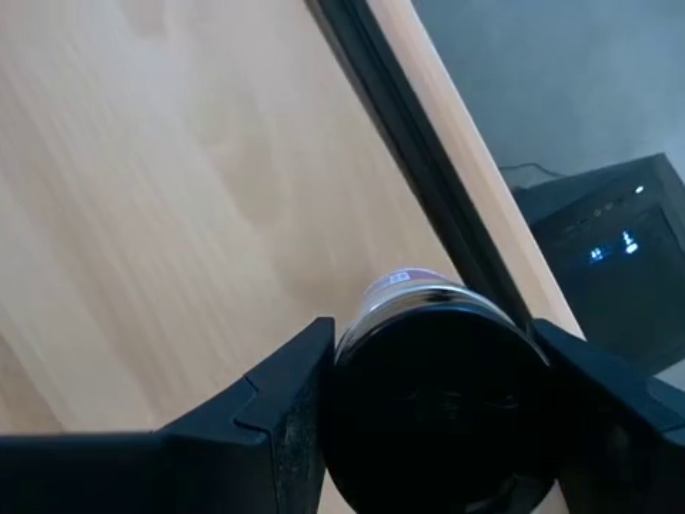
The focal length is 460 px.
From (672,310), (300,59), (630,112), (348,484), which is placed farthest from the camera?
(630,112)

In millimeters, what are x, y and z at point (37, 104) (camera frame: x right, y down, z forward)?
(-135, -68, 219)

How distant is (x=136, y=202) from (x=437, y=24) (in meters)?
0.948

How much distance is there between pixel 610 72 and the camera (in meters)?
0.949

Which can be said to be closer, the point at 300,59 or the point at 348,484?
the point at 348,484

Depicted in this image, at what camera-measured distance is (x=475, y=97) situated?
3.220 feet

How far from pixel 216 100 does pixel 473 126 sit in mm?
126

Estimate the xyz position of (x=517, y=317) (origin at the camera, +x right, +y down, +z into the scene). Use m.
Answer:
(0.085, 0.029, 0.216)

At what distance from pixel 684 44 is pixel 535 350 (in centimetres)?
120.7

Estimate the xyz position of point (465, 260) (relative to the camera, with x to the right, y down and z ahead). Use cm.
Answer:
(5.8, 0.2, 21.2)

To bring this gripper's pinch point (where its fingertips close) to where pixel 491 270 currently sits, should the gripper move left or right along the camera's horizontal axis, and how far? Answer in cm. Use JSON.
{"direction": "right", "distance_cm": 5.0}

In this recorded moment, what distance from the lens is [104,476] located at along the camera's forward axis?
3.7 centimetres

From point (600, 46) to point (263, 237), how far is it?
3.440ft

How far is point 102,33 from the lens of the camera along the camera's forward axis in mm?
213

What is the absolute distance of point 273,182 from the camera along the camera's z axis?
21.0 centimetres

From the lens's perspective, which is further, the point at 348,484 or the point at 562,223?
the point at 562,223

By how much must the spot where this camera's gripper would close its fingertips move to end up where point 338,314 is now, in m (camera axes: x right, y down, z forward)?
(-0.023, 0.007, 0.104)

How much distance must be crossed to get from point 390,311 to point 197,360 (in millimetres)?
155

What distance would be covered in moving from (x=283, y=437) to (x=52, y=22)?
0.756ft

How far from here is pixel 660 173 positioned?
501 mm

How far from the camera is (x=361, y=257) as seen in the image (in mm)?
209

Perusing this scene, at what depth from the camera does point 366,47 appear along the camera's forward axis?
0.216 meters

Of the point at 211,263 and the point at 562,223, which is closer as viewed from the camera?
the point at 211,263

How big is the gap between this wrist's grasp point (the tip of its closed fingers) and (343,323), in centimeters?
10.7

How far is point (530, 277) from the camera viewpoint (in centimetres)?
22.5

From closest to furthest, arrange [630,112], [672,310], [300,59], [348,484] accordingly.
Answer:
[348,484], [300,59], [672,310], [630,112]

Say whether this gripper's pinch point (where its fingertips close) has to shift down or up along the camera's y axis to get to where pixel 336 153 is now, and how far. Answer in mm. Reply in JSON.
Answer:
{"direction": "up", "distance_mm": 65}
